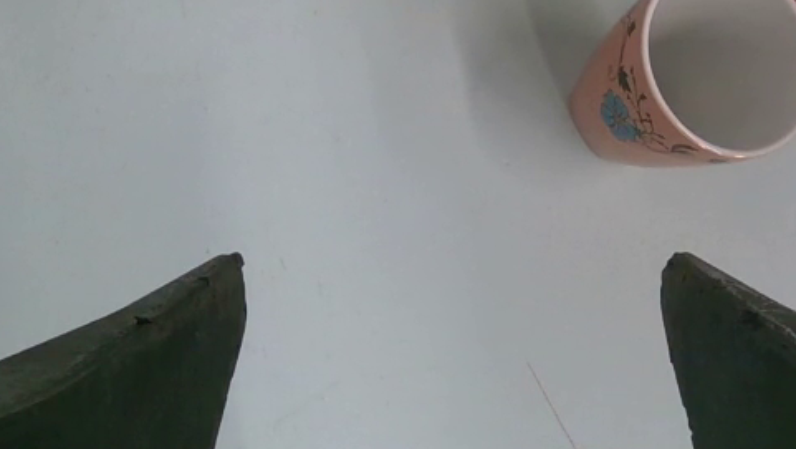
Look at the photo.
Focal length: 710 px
the mug forward offset from the gripper tips along the gripper's pointing direction:
7.2 inches
sideways offset of the mug from fingertips:
right by 4.7 inches
